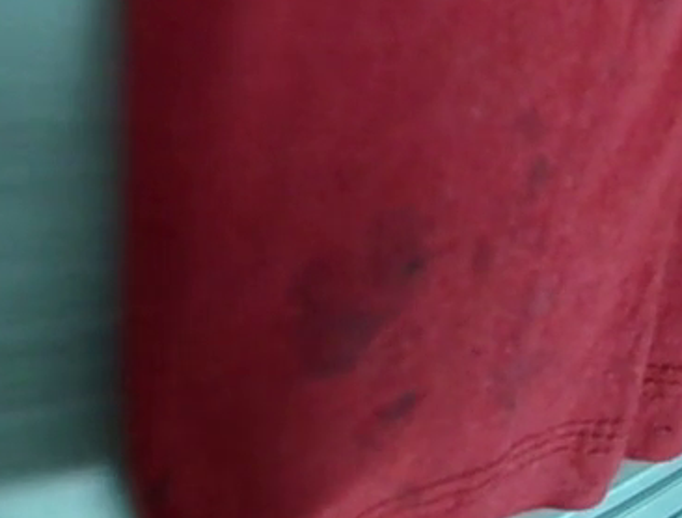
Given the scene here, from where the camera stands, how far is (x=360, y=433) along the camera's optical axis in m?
0.107

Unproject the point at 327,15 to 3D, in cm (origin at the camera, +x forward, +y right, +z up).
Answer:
(8.0, -0.1, 2.5)

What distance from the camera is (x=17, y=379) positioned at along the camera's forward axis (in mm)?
81

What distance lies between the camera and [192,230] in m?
0.083

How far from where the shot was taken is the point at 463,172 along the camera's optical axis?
103 millimetres

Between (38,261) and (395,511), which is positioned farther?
(395,511)

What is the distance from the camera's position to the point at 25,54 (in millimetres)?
67

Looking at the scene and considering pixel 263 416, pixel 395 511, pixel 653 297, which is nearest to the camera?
pixel 263 416

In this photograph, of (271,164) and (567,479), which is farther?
(567,479)

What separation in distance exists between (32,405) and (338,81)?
5.0cm

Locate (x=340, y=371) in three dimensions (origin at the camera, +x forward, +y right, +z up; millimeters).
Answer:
(101, 0, -14)

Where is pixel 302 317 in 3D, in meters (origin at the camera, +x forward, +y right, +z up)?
(0.095, -0.005, -0.007)

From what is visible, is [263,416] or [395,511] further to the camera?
[395,511]

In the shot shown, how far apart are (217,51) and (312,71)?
0.037 ft

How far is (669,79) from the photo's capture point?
4.89 inches

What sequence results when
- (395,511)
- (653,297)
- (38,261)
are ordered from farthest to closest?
(653,297) > (395,511) > (38,261)

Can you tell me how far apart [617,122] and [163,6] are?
3.05 inches

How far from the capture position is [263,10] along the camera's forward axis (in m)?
0.075

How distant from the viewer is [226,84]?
0.077 m

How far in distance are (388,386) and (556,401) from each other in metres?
0.048

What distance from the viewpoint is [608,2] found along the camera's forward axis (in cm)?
10.7

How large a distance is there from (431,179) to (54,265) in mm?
48

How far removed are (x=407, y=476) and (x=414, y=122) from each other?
5.7 cm
